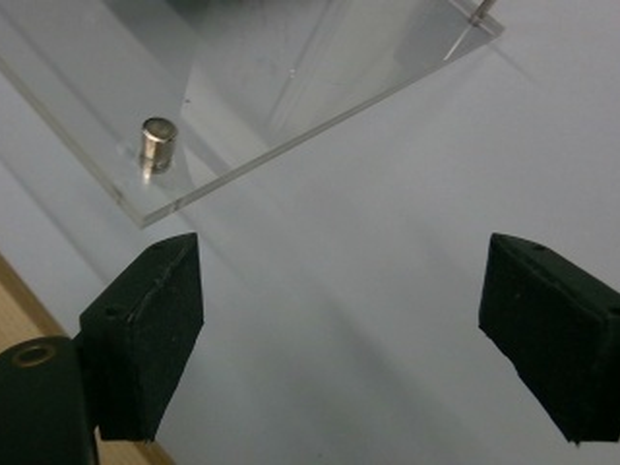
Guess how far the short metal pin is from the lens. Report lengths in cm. about 14.4 centimeters
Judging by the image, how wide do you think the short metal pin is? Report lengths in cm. about 1.1 centimeters
